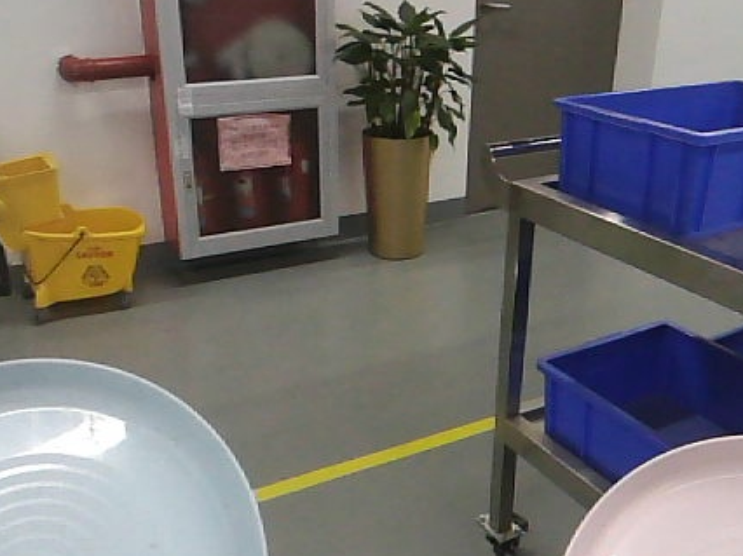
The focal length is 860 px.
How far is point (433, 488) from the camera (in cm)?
228.0
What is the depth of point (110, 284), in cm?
308.8
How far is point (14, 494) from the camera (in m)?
0.354
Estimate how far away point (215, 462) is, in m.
0.362
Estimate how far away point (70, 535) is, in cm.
35.0
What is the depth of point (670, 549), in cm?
38.5
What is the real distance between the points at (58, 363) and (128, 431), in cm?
4.0
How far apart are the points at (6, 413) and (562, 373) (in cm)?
138.2
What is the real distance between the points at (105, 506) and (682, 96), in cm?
160.3
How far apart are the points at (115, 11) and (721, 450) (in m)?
3.352
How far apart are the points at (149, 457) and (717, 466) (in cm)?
25.4
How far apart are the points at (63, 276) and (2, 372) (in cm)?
297.9
